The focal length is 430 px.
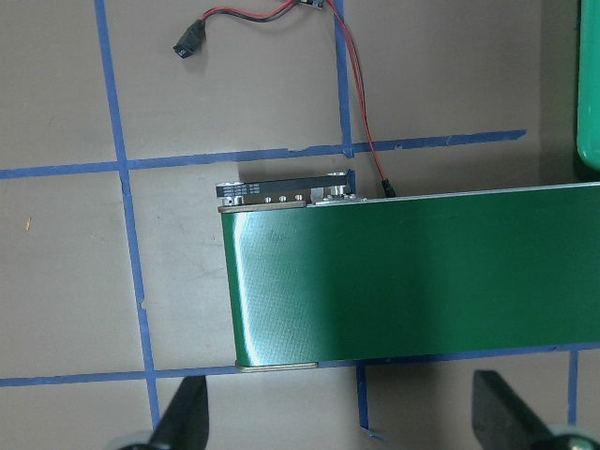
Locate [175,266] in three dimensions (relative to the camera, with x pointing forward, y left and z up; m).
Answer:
(0.477, 0.139, -0.044)

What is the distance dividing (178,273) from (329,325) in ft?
0.594

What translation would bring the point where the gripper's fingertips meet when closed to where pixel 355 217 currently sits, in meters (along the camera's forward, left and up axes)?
(0.233, -0.036, 0.065)

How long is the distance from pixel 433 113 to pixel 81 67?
1.199 feet

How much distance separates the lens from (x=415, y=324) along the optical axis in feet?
1.335

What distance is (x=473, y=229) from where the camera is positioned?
0.394m

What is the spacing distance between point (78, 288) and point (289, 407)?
0.273 metres

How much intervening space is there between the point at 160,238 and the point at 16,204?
159mm

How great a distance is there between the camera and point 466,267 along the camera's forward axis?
0.399 metres

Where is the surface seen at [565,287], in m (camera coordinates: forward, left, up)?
(0.402, -0.244, -0.056)

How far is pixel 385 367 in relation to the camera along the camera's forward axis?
49.2 centimetres

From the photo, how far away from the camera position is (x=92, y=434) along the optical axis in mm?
511

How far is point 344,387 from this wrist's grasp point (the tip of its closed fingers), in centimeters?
36.1

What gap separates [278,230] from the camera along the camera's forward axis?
0.396 meters

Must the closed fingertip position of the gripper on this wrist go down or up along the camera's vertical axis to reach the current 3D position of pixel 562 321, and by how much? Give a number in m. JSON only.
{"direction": "down", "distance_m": 0.031}

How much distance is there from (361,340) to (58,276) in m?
0.337

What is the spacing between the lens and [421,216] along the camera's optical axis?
393mm

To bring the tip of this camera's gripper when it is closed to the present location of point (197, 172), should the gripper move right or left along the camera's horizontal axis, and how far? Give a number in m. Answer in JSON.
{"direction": "left", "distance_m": 0.124}

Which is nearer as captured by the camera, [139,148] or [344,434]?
[139,148]

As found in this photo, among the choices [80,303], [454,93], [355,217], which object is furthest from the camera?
[80,303]

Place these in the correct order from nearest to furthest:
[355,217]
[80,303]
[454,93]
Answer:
1. [355,217]
2. [454,93]
3. [80,303]

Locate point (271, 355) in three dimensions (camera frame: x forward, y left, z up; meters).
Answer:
(0.413, 0.030, -0.122)

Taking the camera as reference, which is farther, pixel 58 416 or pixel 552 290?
pixel 58 416

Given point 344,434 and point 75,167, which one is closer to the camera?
point 75,167

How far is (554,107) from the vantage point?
0.445m

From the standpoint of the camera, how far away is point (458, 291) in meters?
0.403

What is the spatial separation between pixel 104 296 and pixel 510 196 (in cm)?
43.0
